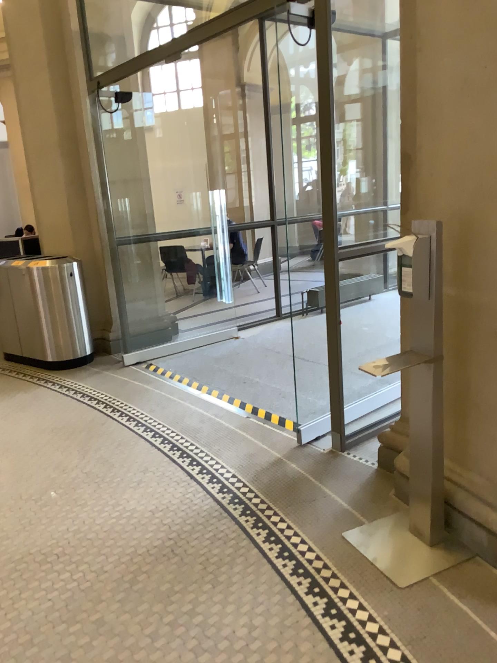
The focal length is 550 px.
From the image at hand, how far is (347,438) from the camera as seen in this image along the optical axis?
10.9 ft

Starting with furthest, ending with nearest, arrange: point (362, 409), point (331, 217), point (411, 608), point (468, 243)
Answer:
point (362, 409) > point (331, 217) > point (468, 243) > point (411, 608)

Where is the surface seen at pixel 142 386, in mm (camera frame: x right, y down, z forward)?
(-887, 466, 4543)

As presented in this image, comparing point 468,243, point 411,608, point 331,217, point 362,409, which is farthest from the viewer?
point 362,409

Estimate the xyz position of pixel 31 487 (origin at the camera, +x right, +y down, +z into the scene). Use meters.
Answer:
(-1.21, 0.87, 3.04)

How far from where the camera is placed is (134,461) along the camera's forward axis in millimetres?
3250

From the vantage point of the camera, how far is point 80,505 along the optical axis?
111 inches

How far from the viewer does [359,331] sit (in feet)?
16.3

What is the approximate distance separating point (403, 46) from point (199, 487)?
89.9 inches

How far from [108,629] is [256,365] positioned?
9.85ft

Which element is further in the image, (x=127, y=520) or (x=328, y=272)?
(x=328, y=272)

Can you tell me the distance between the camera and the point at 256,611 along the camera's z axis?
6.63ft

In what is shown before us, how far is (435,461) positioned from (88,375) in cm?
348

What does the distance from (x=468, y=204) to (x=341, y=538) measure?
4.87 ft

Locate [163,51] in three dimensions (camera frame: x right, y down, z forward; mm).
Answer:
(-590, -1896, 3748)

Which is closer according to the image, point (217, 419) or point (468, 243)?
point (468, 243)

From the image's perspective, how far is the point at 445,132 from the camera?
83.4 inches

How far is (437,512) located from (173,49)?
3.27m

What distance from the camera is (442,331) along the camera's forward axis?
2.30 metres

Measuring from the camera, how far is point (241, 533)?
2.49m

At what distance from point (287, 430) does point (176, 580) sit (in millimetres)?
1458

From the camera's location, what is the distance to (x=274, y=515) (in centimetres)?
260

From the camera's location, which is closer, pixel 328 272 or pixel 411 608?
pixel 411 608
